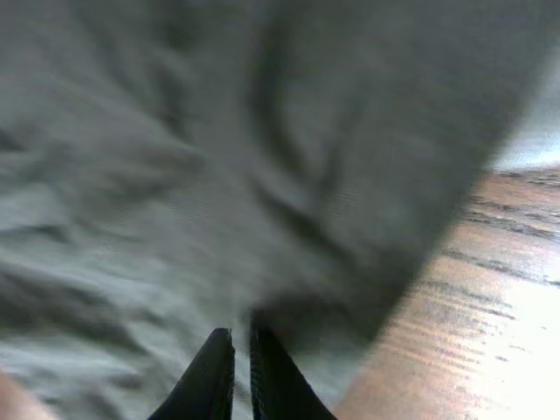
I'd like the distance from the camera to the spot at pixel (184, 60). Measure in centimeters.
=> 10 cm
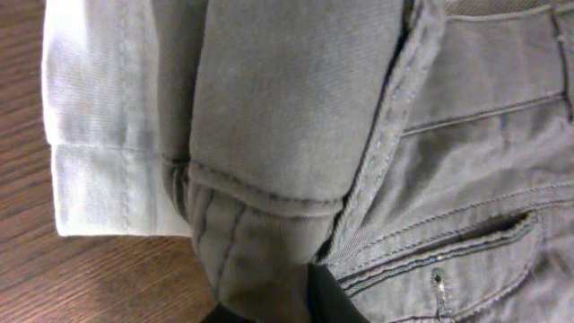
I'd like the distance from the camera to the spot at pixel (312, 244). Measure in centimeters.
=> 8 cm
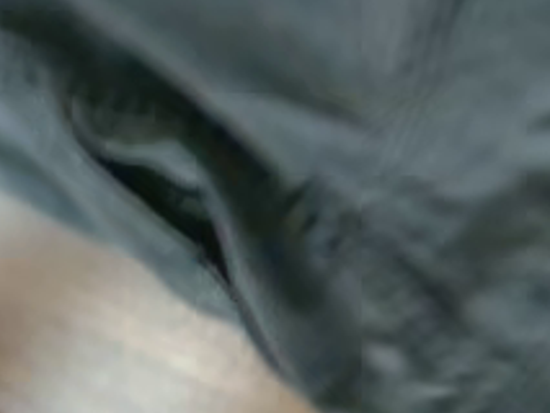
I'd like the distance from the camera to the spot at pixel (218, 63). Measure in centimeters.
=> 20 cm
